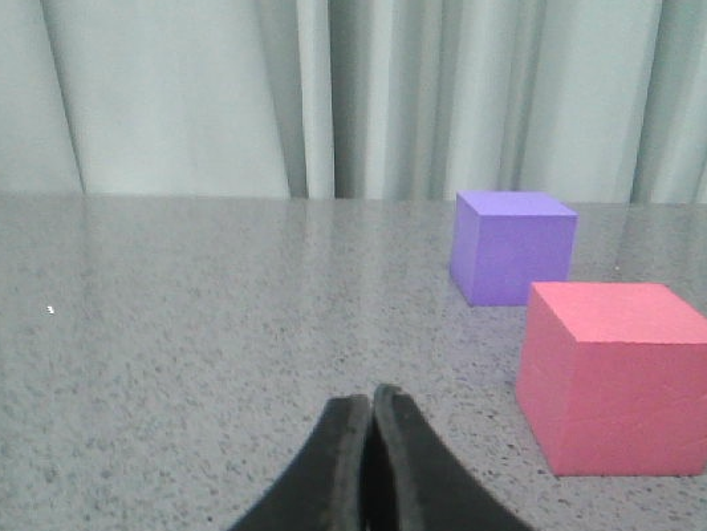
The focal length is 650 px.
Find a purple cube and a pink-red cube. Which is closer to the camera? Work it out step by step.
Purple cube: pixel (514, 236), depth ≈ 39.3 cm
Pink-red cube: pixel (625, 373), depth ≈ 23.9 cm
Compare the depths: 23.9 < 39.3
Closer: pink-red cube
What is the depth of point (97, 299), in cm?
39.8
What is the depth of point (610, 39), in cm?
62.1
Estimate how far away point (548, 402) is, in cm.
26.2
